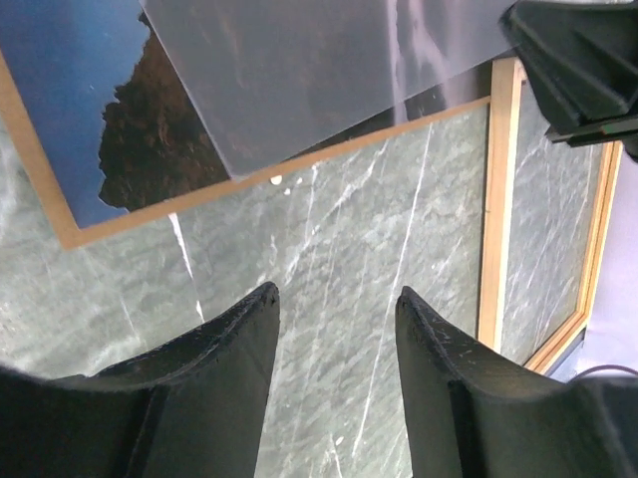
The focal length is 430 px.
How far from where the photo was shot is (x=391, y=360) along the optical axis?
0.38 meters

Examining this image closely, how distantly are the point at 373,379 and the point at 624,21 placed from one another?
0.31 metres

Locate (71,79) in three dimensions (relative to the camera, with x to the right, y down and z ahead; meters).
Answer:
(-0.100, -0.065, 0.181)

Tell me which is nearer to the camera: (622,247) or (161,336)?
(161,336)

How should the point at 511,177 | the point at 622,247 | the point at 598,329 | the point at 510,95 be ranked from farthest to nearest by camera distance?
the point at 598,329 > the point at 622,247 > the point at 511,177 > the point at 510,95

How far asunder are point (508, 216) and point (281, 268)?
24.1cm

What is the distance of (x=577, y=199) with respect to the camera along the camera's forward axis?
570 millimetres

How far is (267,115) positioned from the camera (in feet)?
0.78

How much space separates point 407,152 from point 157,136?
186 millimetres

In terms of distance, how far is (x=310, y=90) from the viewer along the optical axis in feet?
0.83

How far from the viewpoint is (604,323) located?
2.304 feet

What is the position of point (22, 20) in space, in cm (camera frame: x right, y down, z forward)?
(-10.9, -8.1, 16.8)

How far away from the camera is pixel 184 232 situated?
233 millimetres

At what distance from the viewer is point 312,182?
0.908 ft

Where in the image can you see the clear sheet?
(332, 69)

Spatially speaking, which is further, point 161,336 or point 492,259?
point 492,259

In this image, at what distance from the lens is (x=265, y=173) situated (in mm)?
248

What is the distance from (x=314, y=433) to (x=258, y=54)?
0.28m
